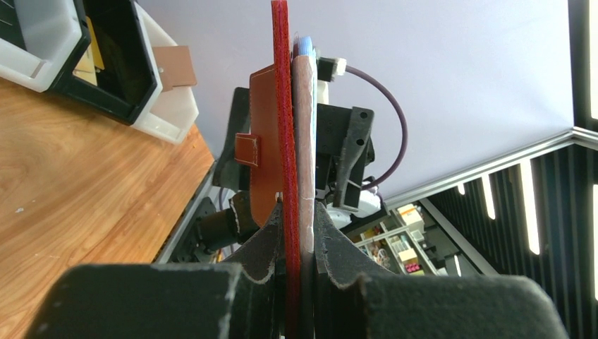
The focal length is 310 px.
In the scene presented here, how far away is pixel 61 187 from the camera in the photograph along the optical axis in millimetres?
301

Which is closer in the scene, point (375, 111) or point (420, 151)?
point (375, 111)

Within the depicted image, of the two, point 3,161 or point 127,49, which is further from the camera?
point 127,49

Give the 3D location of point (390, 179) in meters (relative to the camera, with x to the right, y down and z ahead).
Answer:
(0.241, 0.020, 0.858)

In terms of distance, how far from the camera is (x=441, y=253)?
177.96 inches

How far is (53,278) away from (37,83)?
0.579 ft

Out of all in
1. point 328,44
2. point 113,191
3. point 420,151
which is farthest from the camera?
point 420,151

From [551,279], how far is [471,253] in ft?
3.570

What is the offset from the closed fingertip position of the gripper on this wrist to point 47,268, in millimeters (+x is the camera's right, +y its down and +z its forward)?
(-220, 65, 110)

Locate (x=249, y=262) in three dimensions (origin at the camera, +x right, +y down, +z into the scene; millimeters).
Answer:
(-14, 23, 78)

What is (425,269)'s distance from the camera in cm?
435.4

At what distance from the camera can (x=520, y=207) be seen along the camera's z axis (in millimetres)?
3522

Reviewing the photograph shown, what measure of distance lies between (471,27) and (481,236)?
4470 millimetres

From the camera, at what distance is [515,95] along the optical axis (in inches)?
30.46

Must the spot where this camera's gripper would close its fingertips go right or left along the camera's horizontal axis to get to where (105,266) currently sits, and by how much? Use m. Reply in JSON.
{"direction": "left", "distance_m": 0.021}

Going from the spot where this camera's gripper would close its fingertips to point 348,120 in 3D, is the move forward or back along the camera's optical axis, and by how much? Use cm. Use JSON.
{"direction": "forward", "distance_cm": 14.6}

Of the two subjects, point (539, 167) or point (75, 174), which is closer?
point (75, 174)

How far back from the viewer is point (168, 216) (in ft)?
1.529

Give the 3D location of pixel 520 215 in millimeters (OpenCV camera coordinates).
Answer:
(2546, 510, 3565)

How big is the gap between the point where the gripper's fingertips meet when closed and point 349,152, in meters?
0.132

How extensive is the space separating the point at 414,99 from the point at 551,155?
2.847 metres

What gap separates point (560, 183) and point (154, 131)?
349.3 centimetres

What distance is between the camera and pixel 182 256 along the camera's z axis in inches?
17.77

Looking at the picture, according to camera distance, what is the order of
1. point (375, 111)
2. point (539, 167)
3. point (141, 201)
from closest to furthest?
point (141, 201) → point (375, 111) → point (539, 167)

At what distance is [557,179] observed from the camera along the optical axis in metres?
2.813

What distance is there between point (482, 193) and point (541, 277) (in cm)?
117.0

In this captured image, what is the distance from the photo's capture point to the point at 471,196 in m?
4.388
